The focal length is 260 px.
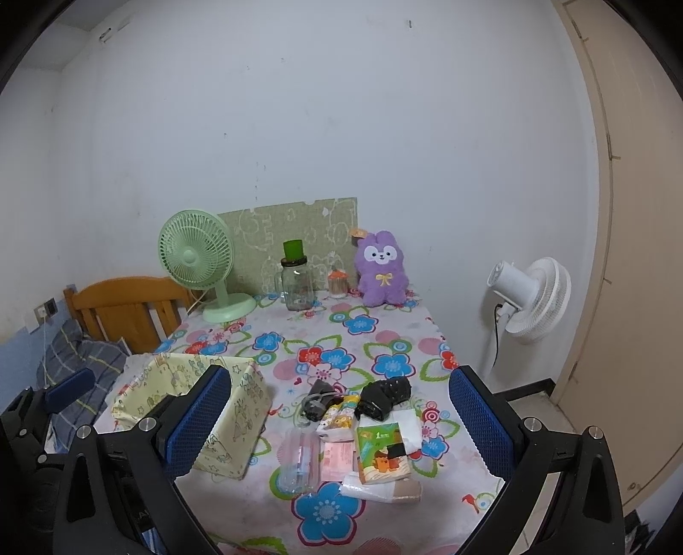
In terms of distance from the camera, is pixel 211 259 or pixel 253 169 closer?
pixel 211 259

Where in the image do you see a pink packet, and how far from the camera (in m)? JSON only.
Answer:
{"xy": [337, 459], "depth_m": 0.286}

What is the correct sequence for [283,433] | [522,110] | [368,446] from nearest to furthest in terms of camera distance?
[368,446] < [283,433] < [522,110]

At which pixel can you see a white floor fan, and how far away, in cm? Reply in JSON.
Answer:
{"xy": [529, 299], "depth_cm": 63.5}

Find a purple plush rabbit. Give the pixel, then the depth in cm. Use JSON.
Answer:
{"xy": [381, 269], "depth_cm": 69.1}

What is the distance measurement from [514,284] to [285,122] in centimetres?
81.7

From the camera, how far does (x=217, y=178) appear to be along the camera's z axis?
0.704 meters

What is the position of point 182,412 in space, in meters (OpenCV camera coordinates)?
(-0.053, 0.041, 0.071)

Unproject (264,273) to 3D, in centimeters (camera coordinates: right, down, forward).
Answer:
(-24.2, -6.0, 82.8)

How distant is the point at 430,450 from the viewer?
0.289m

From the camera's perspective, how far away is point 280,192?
731 millimetres

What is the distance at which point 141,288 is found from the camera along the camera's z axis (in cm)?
80.5

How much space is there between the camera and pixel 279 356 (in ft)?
1.723

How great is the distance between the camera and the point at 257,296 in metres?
0.829

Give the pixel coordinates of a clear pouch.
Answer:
(299, 461)

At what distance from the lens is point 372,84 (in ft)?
1.942

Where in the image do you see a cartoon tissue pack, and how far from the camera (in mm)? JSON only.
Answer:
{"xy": [382, 451], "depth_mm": 256}

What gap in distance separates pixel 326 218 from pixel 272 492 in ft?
2.283

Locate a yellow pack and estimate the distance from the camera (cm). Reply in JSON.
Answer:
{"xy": [337, 418], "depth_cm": 32.0}

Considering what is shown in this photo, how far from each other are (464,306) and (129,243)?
4.227ft

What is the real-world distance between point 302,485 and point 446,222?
2.554 feet

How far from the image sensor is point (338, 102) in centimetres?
62.0
